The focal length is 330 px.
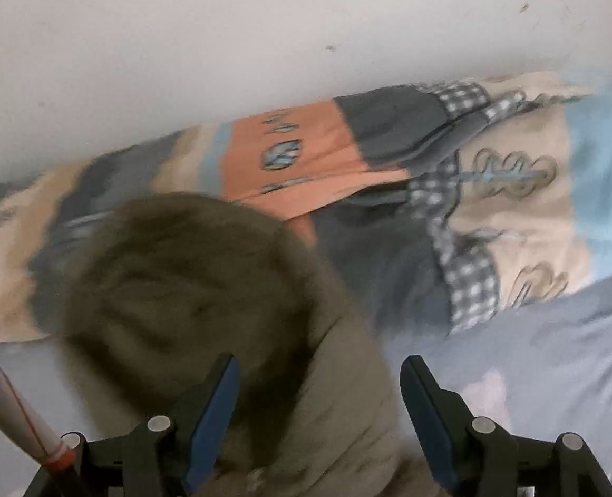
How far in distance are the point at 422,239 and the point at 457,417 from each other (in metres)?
0.282

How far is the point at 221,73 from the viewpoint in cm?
61.0

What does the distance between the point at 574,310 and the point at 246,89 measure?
0.733 m

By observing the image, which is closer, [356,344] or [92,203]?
[356,344]

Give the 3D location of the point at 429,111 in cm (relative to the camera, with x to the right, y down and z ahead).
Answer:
(16.4, -18.8, 38.7)

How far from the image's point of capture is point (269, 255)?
0.661 feet

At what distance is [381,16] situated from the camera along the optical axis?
1.711 feet

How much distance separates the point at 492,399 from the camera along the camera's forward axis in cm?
28.7

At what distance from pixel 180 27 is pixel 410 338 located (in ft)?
2.301

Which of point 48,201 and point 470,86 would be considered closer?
point 470,86

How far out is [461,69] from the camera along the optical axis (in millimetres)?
591

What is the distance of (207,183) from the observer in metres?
0.406

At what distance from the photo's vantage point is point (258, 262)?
205 millimetres

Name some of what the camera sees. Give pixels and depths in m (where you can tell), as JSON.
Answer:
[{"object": "hood", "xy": [177, 280], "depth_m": 0.220}, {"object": "duvet", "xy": [457, 186], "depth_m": 0.361}, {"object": "jacket", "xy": [324, 480]}]

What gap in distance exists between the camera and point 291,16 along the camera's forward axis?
0.525 m

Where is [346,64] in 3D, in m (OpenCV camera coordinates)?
(0.081, -0.393, 0.604)

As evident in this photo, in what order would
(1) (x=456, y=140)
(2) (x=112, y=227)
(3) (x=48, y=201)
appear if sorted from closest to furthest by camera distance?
(2) (x=112, y=227) → (1) (x=456, y=140) → (3) (x=48, y=201)

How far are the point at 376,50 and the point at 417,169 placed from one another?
1.265 feet
